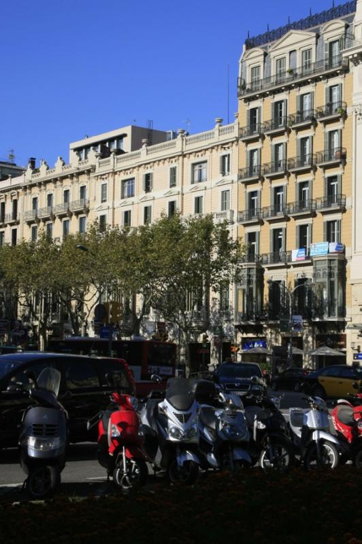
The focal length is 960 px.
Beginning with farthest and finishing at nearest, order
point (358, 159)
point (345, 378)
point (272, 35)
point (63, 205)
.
1. point (63, 205)
2. point (272, 35)
3. point (358, 159)
4. point (345, 378)

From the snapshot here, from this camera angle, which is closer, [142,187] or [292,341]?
[292,341]

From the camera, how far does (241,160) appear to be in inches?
2445

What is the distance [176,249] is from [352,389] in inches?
761

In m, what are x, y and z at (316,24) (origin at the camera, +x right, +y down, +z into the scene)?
(8.55, -15.70, 60.62)

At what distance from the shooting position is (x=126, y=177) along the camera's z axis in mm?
71188

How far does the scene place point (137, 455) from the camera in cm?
1155

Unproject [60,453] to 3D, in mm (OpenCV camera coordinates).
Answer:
(-1382, 2082, 10953)

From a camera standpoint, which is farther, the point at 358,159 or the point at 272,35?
the point at 272,35

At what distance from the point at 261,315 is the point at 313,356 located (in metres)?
5.27

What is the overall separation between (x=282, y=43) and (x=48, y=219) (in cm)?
2725

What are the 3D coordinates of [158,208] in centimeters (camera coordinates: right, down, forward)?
(-161, -449, 6762)

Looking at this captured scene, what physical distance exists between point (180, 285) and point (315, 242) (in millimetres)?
8919

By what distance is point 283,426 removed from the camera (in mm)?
13430

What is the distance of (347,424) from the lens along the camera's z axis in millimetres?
14289

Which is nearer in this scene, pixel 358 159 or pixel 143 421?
pixel 143 421

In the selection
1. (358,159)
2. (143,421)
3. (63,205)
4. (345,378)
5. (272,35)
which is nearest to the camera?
(143,421)

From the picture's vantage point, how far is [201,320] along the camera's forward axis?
62.8 meters

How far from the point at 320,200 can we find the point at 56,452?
4724 centimetres

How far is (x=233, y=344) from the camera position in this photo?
61875mm

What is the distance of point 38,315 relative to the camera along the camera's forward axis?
78000 mm

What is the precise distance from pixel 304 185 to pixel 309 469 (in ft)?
153

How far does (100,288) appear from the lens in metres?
56.7
